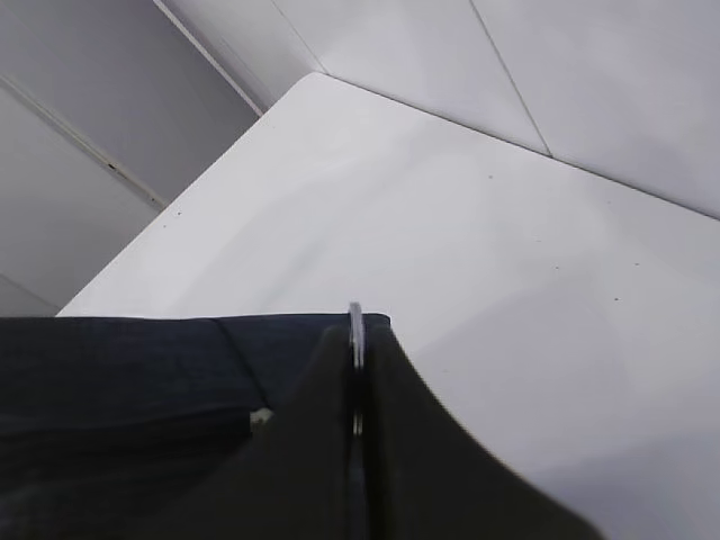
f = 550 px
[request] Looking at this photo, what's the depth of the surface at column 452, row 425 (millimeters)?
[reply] 80 millimeters from the camera.
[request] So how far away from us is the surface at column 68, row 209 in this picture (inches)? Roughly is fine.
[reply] Around 50 inches.
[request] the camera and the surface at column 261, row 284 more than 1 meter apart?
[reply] No.
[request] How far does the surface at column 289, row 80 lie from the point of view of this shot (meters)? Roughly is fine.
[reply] Maybe 0.85 meters.
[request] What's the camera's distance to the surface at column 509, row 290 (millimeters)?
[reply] Depth: 348 millimeters.
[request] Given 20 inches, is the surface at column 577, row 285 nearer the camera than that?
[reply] Yes.
